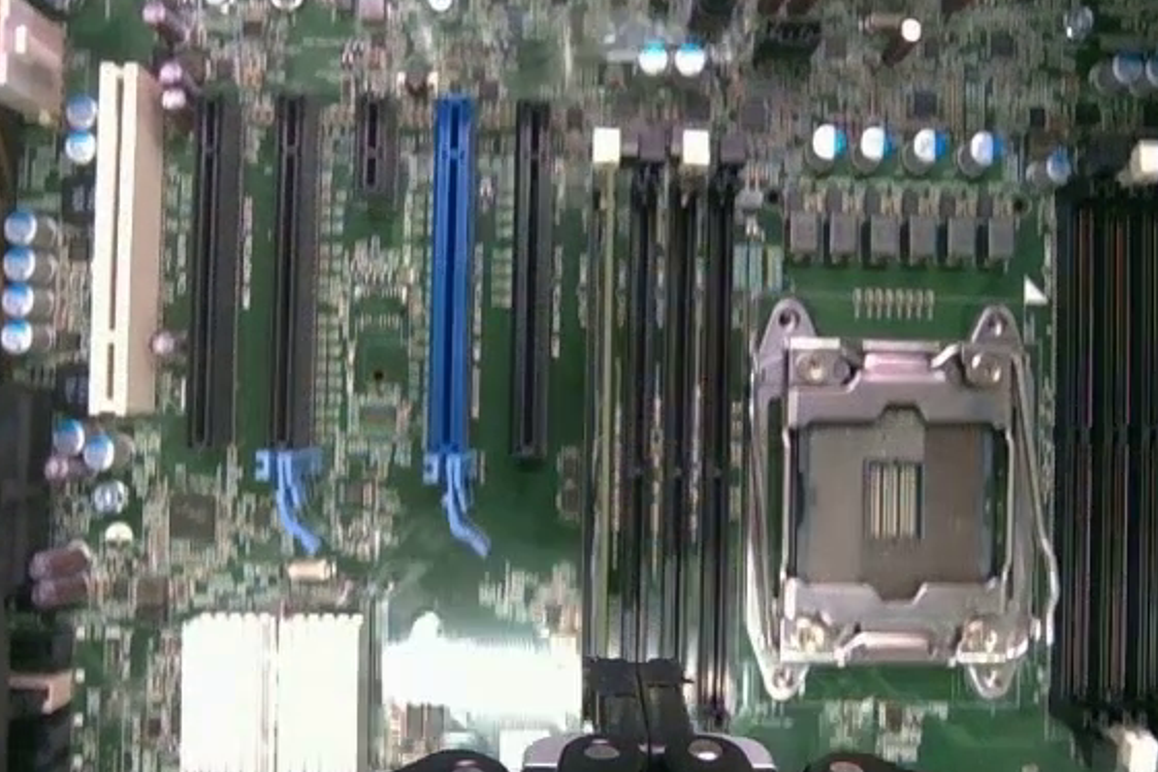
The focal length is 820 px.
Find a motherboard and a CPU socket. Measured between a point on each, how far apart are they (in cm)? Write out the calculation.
Motherboard: at (706, 300), depth ≈ 21.3 cm
CPU socket: at (898, 543), depth ≈ 21.2 cm
Difference across the image ≈ 8.1 cm
Depth difference = 21.3 − 21.2 = 0.1 cm
Distance = √(difference across the image² + depth difference²) = √(8.1² + 0.1²) = 8.1 cm
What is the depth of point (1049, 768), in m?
0.214
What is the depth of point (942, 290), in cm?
21.6
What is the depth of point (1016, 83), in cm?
21.7
